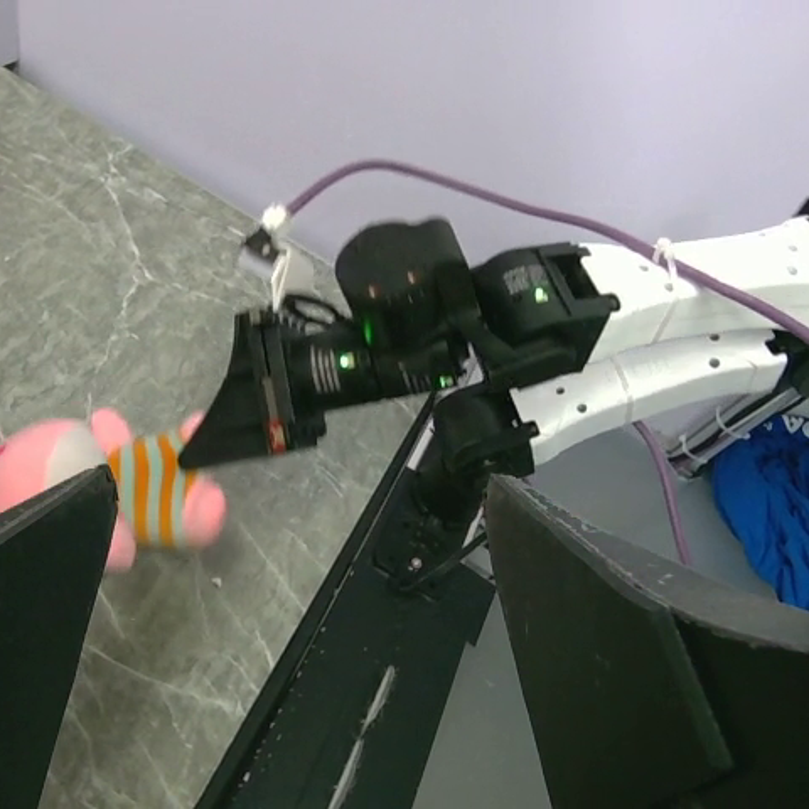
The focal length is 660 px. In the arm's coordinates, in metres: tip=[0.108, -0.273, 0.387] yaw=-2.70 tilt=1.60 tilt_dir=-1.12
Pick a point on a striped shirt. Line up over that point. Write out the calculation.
Striped shirt: pixel (152, 484)
Where the gripper would land: (124, 801)
Gap right in the image ≈ -0.027 m (measured parallel to the ground, though from here the point appears right of the landing spot)
Gap up in the image ≈ 0.177 m
Image right, in the arm's axes = (cos(yaw), sin(yaw)) = (cos(-2.70), sin(-2.70)) = (-0.904, -0.427)
Image up, in the arm's axes = (-sin(yaw), cos(yaw)) = (0.427, -0.904)
Move = gap right * image right + gap up * image up = -0.027 * (-0.904, -0.427) + 0.177 * (0.427, -0.904) = (0.100, -0.148) m
Goal = tip + move = (0.108, -0.273) + (0.100, -0.148) = (0.208, -0.421) m
Distance to move = sqrt(0.100^2 + (-0.148)^2) = 0.179 m
Lined up to begin with (within 0.02 m)? 0.179 >= 0.02, so no
